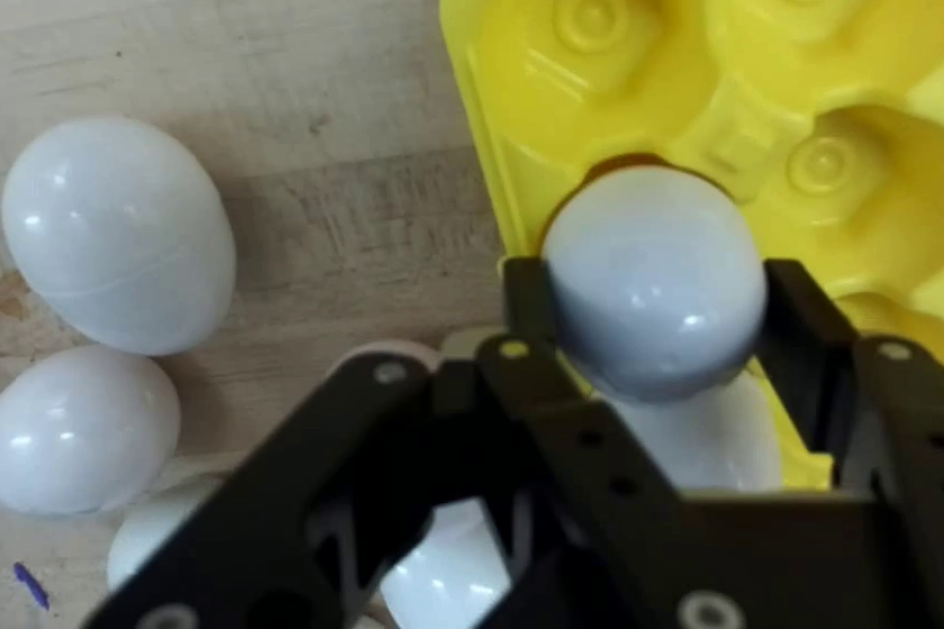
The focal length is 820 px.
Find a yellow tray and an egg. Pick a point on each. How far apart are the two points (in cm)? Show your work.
Yellow tray: pixel (788, 18), depth ≈ 18.0 cm
Egg: pixel (114, 217), depth ≈ 17.8 cm
Gap across the image ≈ 15.3 cm
Depth gap = 18.0 − 17.8 = 0.2 cm
Total distance = √(gap across the image² + depth gap²) = √(15.3² + 0.2²) = 15.3 cm
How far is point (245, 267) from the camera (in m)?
0.226
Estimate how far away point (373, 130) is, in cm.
20.3
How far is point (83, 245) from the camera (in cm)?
17.8
